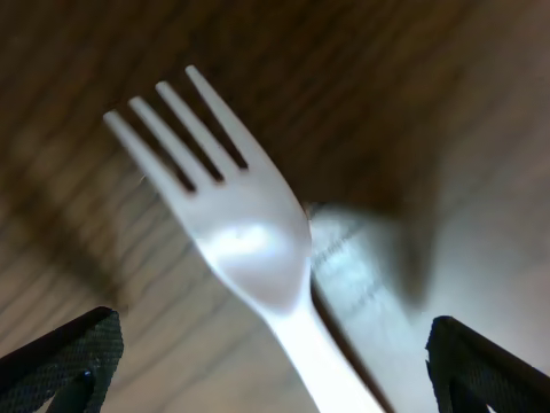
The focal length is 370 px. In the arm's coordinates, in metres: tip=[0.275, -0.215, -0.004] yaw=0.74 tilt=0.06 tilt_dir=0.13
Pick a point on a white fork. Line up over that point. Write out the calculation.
White fork: at (241, 216)
Going straight down, the gripper lands at: (269, 320)
Error right in the picture ≈ -0.006 m
Error up in the picture ≈ 0.033 m
Picture right, in the arm's axes = (cos(yaw), sin(yaw)) = (cos(0.74), sin(0.74)) = (0.738, 0.674)
Picture up, in the arm's axes = (-sin(yaw), cos(yaw)) = (-0.674, 0.738)
Move = error right × picture right + error up × picture up = -0.006 × (0.738, 0.674) + 0.033 × (-0.674, 0.738) = (-0.027, 0.020) m
New position = tip + move = (0.275, -0.215) + (-0.027, 0.020) = (0.248, -0.195) m
Distance to move = √((-0.027)² + 0.020²) = 0.034 m
Already lined up (within 0.02 m)? 0.034 ≥ 0.02, so no
